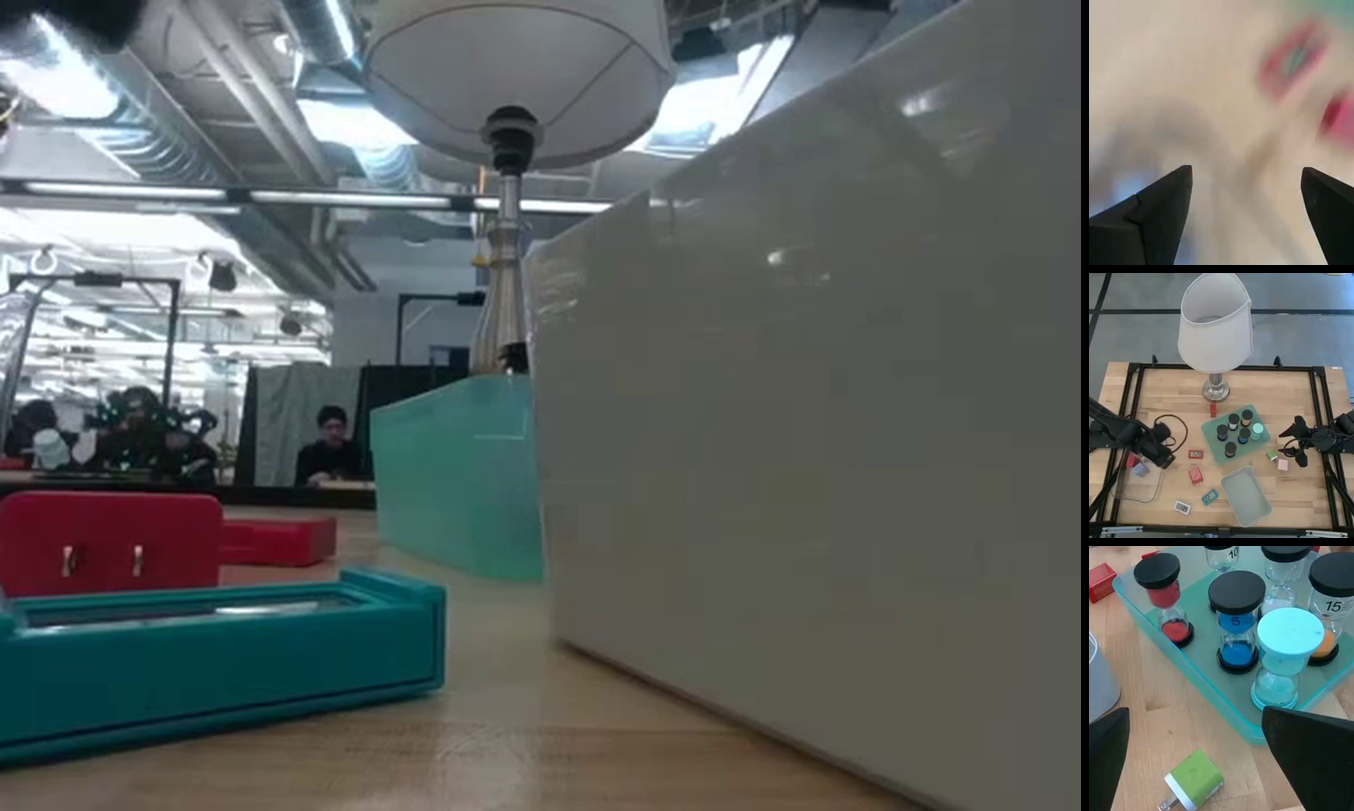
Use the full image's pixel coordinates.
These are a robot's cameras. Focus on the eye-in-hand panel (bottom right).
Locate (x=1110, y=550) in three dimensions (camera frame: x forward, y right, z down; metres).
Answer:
(0.449, -0.208, -0.242)

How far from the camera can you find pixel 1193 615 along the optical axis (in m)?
0.342

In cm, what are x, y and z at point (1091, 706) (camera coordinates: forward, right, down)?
(24.2, -13.1, 2.9)

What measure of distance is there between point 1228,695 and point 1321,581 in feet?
0.434

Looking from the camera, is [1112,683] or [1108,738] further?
[1112,683]

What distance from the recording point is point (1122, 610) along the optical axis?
1.172ft

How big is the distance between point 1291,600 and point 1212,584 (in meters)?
0.110

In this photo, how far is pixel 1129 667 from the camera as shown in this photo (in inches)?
11.88

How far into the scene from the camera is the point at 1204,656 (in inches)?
11.99

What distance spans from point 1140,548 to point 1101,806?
0.475 m

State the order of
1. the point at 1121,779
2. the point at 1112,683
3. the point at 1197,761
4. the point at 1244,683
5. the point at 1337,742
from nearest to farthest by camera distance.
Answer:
the point at 1337,742
the point at 1197,761
the point at 1121,779
the point at 1112,683
the point at 1244,683

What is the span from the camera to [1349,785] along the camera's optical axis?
2.68 inches

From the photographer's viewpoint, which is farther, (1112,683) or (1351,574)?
(1112,683)

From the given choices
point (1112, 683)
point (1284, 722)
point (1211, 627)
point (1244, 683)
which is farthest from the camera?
point (1211, 627)

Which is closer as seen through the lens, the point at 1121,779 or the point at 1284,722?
the point at 1284,722

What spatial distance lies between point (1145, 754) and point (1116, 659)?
0.437 feet

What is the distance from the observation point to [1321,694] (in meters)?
0.212

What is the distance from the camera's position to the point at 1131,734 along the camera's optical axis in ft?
0.840

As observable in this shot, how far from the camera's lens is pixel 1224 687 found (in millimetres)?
281

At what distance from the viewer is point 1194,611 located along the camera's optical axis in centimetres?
34.6

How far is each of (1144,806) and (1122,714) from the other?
16.4 cm

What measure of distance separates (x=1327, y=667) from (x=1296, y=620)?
11.4 centimetres

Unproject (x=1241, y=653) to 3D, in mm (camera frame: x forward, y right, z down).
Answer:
(274, 20, -26)
